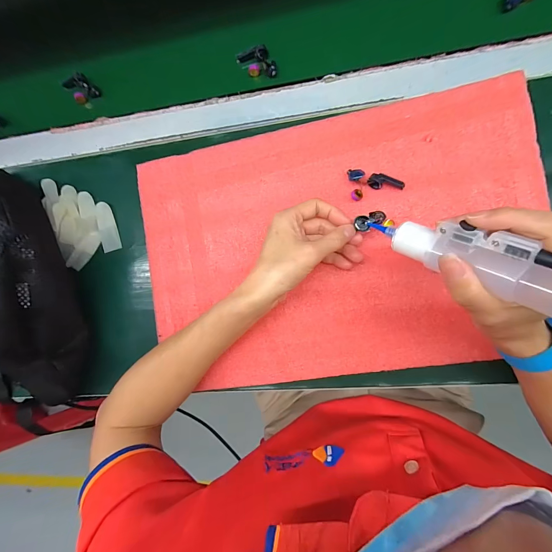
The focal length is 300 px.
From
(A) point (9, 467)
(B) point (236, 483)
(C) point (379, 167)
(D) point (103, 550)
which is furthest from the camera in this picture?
(A) point (9, 467)

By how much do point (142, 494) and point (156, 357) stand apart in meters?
0.108

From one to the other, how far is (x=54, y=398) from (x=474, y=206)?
50.9 centimetres

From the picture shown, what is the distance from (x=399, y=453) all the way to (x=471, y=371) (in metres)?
0.110

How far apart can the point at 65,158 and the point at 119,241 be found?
12.8cm

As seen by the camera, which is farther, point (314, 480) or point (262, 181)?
point (262, 181)

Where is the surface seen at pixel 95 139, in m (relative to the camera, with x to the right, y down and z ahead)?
(-0.224, -0.169, 0.368)

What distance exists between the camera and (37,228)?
32.2 cm

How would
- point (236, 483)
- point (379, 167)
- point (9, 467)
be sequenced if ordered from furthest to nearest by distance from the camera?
point (9, 467), point (379, 167), point (236, 483)

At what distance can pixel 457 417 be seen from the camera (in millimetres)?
378

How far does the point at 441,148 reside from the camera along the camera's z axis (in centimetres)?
29.5

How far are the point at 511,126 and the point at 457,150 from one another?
5.0cm

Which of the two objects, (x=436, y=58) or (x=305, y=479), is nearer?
(x=305, y=479)

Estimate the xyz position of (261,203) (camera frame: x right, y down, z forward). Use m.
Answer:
(-0.016, -0.079, 0.325)

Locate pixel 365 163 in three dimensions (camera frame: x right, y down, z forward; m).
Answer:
(0.092, -0.115, 0.306)

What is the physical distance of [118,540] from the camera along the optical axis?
0.206m

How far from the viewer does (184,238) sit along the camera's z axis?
340mm

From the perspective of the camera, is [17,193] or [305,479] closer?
[305,479]

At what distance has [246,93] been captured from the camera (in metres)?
0.339

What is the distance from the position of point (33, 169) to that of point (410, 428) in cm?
53.3

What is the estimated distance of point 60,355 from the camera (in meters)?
0.334

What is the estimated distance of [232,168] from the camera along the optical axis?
32.9 cm

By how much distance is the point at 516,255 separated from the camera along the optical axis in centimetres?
16.8
